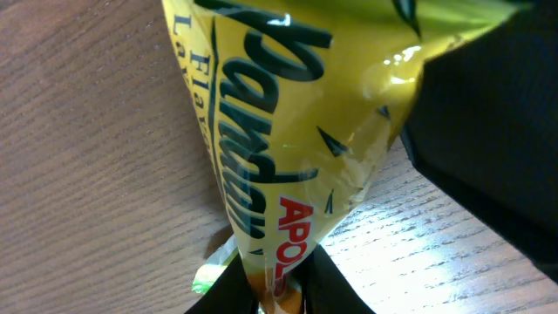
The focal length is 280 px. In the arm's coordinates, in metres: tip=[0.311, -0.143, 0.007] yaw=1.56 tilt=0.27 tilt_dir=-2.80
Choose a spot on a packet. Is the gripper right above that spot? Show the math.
Packet: pixel (301, 68)
Where the gripper would land: (278, 257)
Offset right in the picture ≈ 0.006 m
Offset up in the picture ≈ 0.058 m
Picture right, in the arm's axes = (cos(yaw), sin(yaw)) = (cos(1.56), sin(1.56)) = (0.011, 1.000)
Picture up, in the arm's axes = (-sin(yaw), cos(yaw)) = (-1.000, 0.011)
Move = offset right × picture right + offset up × picture up = 0.006 × (0.011, 1.000) + 0.058 × (-1.000, 0.011) = (-0.058, 0.007) m
Target = tip + move = (0.311, -0.143) + (-0.058, 0.007) = (0.253, -0.136) m
Distance to move = √((-0.058)² + 0.007²) = 0.058 m
Lined up (within 0.02 m)? 0.058 ≥ 0.02, so no
